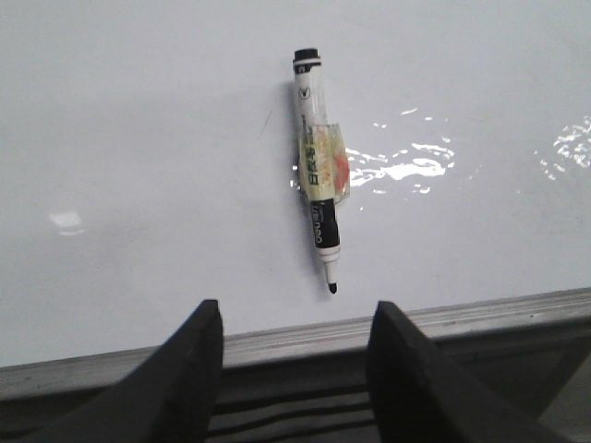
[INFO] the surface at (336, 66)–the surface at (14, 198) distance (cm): 20.1
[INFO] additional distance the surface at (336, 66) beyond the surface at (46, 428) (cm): 20.3
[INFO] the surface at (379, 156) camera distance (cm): 27.4
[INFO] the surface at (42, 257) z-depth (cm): 26.9
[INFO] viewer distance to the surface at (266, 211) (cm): 27.4
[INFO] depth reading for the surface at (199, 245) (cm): 27.4
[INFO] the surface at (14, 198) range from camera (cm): 26.4
